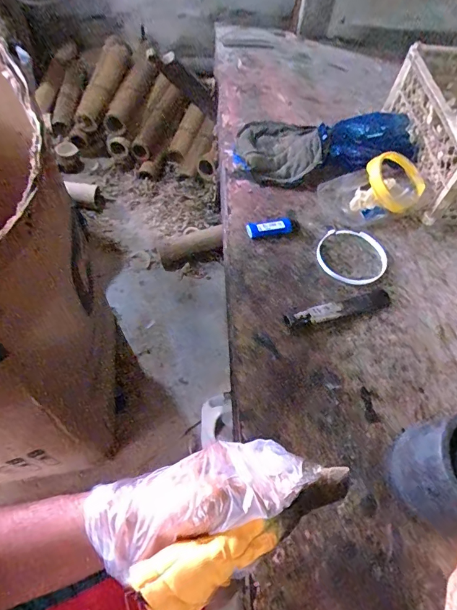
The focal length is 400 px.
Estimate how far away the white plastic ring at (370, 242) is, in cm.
59.3
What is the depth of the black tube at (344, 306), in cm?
53.3
